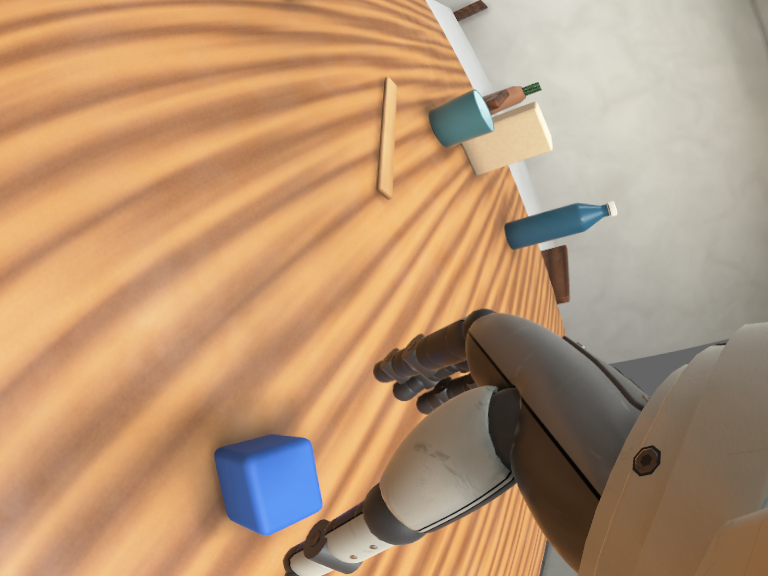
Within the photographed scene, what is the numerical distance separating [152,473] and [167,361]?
2.54 inches

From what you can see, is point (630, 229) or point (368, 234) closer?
point (368, 234)

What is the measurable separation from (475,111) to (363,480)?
1.755ft

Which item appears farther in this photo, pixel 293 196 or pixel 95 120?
pixel 293 196

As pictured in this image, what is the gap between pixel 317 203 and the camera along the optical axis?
1.054ft

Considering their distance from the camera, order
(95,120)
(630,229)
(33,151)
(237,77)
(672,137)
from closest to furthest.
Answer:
(33,151) < (95,120) < (237,77) < (672,137) < (630,229)

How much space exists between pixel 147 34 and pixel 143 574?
0.352 m

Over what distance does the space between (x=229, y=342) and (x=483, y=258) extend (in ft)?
1.692

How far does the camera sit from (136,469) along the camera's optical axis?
0.503 feet

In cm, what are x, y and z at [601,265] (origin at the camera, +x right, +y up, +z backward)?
(187.2, 19.4, -286.7)

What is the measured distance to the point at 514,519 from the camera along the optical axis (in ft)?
1.841

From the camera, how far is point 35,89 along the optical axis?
5.08 inches

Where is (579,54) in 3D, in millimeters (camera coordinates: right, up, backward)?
(1379, 1647, -2048)

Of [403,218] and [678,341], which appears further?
[678,341]

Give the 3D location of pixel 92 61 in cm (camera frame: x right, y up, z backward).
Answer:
(-18.9, 14.7, -16.0)

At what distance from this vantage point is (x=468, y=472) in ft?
0.225

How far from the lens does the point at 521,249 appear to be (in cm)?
92.6

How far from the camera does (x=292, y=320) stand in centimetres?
27.2

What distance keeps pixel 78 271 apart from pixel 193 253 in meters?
0.076

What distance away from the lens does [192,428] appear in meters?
0.188

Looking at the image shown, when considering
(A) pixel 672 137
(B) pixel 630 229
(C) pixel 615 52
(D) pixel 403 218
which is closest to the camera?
(D) pixel 403 218

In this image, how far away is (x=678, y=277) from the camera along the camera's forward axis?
258.7cm

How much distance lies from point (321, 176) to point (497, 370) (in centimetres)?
29.0
